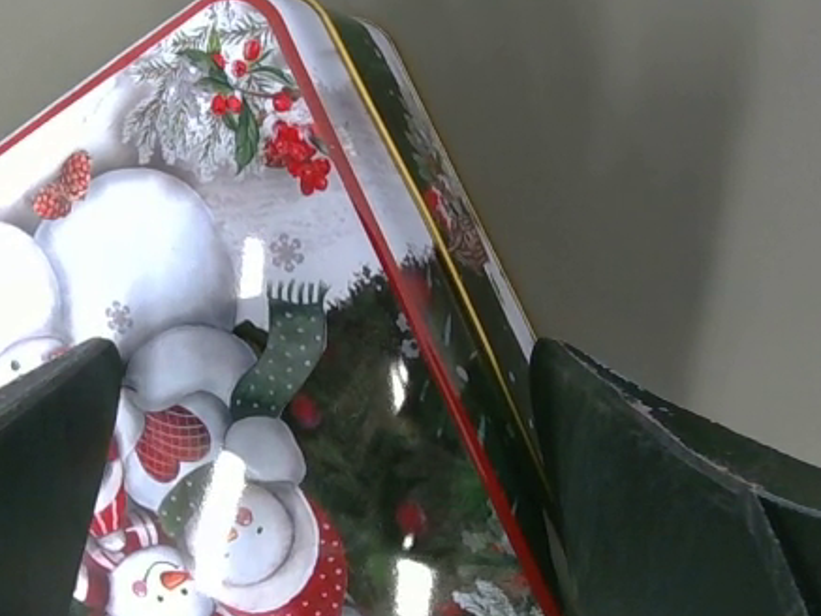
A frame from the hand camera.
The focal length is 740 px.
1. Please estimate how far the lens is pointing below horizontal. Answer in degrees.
~67°.
